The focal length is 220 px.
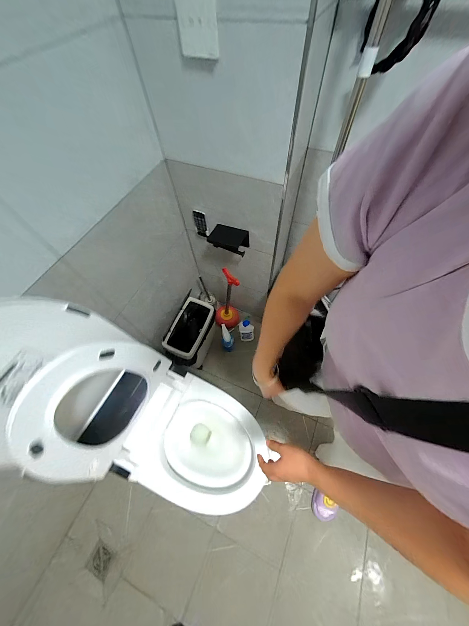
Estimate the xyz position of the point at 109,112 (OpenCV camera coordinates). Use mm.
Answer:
(-377, -605, 665)

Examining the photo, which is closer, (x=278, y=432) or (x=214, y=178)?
(x=214, y=178)

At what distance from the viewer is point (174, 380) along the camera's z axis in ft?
2.834

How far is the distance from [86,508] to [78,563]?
0.215 metres

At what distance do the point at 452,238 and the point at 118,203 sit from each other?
0.775 m

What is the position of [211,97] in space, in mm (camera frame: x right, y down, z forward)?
(-65, -615, 629)

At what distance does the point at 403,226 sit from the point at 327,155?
32.18 inches

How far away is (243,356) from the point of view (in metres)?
1.448

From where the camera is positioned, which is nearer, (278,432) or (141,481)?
(141,481)

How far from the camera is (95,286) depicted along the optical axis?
71.0 cm

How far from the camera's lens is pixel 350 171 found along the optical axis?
194mm

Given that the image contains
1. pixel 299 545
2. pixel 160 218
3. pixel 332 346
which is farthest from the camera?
pixel 299 545

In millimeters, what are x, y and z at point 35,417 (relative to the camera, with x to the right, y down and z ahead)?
(-418, 219, 461)

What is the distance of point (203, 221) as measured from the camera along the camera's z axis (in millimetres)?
948

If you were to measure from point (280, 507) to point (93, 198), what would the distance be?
1.436 m

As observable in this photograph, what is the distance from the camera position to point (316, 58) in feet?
1.876

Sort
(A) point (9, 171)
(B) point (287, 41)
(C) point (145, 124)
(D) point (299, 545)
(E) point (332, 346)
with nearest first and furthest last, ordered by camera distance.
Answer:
(E) point (332, 346), (A) point (9, 171), (B) point (287, 41), (C) point (145, 124), (D) point (299, 545)

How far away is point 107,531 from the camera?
102.6 cm

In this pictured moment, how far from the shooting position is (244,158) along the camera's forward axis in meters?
0.938

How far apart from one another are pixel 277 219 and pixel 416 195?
2.343 feet

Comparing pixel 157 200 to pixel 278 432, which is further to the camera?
pixel 278 432

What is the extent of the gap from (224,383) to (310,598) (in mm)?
924

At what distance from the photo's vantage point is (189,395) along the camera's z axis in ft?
2.914
